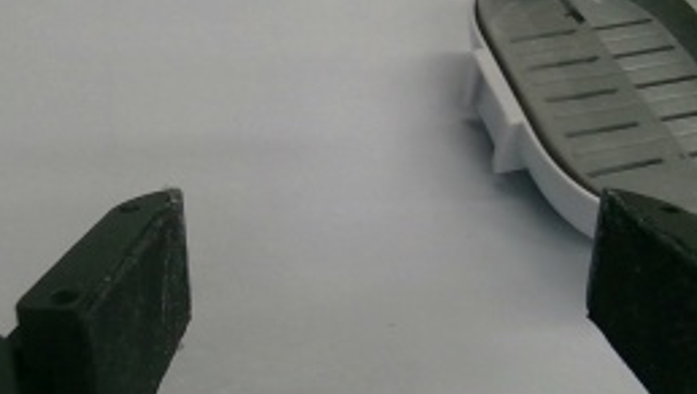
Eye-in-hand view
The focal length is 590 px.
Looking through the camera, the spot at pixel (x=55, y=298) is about 6.6 centimeters away.
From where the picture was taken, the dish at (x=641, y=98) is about 19.6 centimeters away.
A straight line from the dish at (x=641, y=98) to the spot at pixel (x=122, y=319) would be 18.2 centimeters long.
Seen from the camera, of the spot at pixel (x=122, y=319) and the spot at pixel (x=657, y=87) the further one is the spot at pixel (x=657, y=87).
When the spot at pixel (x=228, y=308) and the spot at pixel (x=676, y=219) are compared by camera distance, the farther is the spot at pixel (x=228, y=308).
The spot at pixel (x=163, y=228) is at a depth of 8.6 centimeters.
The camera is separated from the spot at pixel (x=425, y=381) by 15.9 centimeters.
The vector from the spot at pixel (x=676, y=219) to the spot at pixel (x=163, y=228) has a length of 7.6 centimeters.
